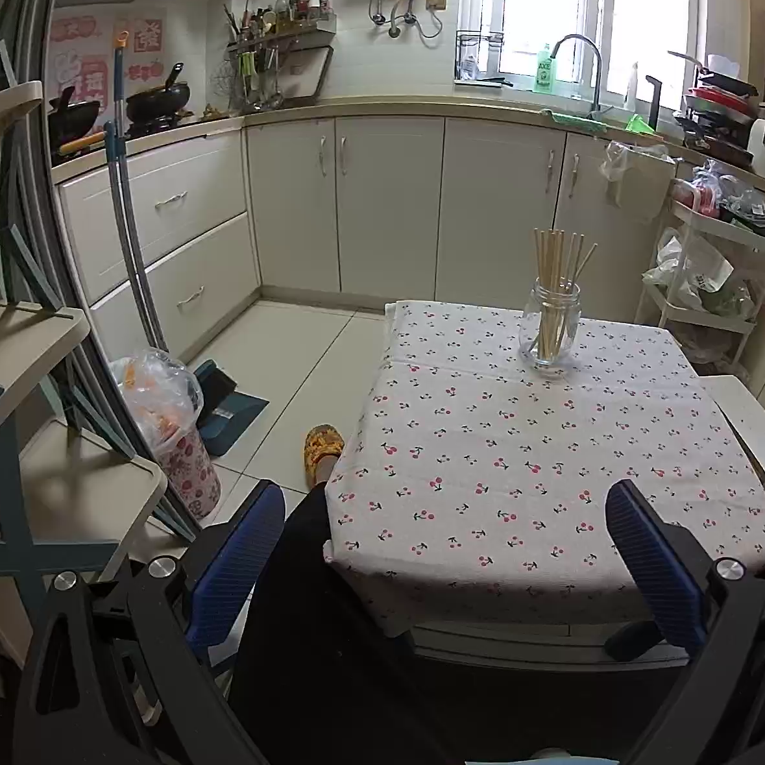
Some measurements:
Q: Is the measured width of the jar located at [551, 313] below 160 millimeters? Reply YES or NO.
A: YES.
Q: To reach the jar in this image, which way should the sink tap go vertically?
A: down
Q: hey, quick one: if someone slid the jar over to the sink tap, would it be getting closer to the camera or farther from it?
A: farther
